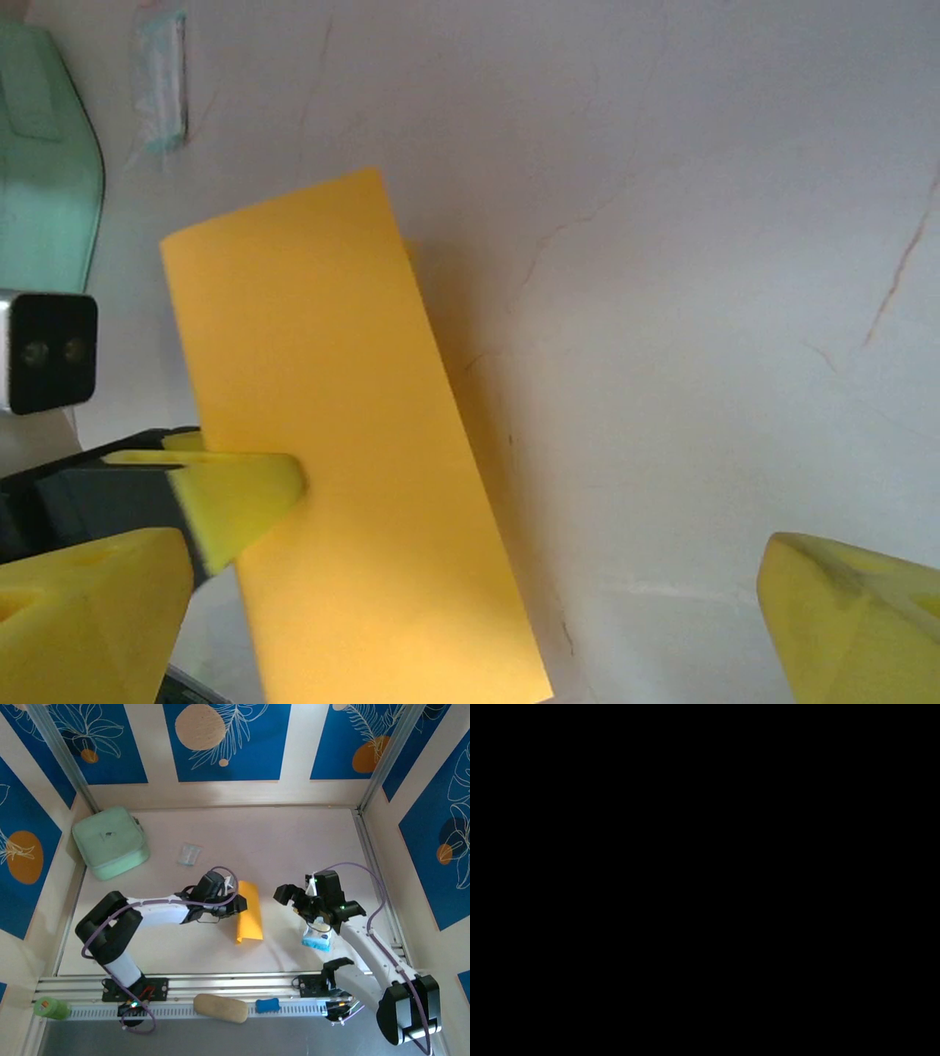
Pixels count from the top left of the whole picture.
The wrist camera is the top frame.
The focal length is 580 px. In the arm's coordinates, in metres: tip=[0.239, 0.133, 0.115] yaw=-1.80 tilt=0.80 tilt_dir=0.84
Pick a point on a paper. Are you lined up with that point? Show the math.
Paper: pixel (353, 455)
Where the gripper would land if it went straight down: (713, 435)
Offset right in the image ≈ -0.095 m
Offset up in the image ≈ -0.011 m
Image right, in the arm's axes = (cos(yaw), sin(yaw)) = (cos(-1.80), sin(-1.80)) = (-0.227, -0.974)
Image up, in the arm's axes = (-sin(yaw), cos(yaw)) = (0.974, -0.227)
Move = offset right × image right + offset up × image up = -0.095 × (-0.227, -0.974) + (-0.011) × (0.974, -0.227) = (0.011, 0.095) m
Target = tip + move = (0.239, 0.133) + (0.011, 0.095) = (0.250, 0.228) m
Distance to move = √(0.011² + 0.095²) = 0.096 m
Lined up (within 0.02 m)? 0.096 ≥ 0.02, so no
